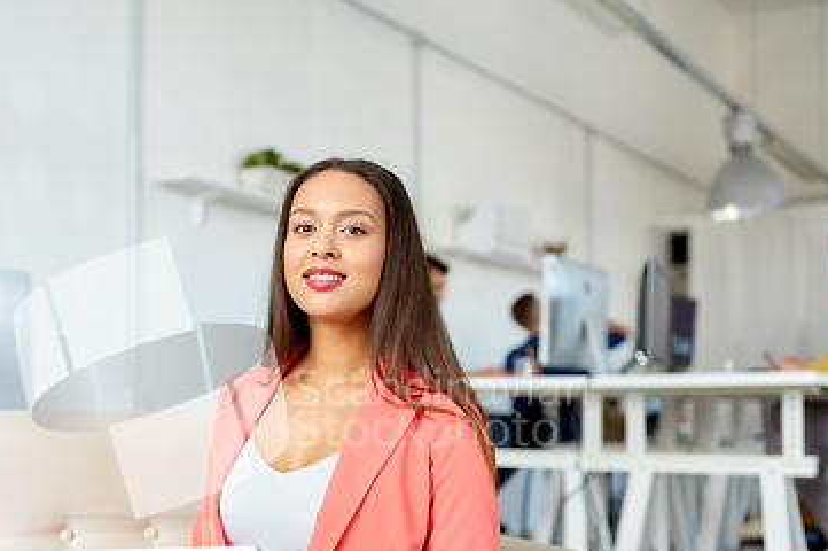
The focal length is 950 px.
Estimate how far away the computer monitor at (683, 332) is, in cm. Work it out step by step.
Edge pixels: (683, 295), (680, 370)
Real size ~ 34.7 cm
Apparent size = sqrt((683 - 680)**2 + (370 - 295)**2) = 75 px
Depth = focal length * real size / apparent size = 950 * 34.7 / 75 = 439.5 cm
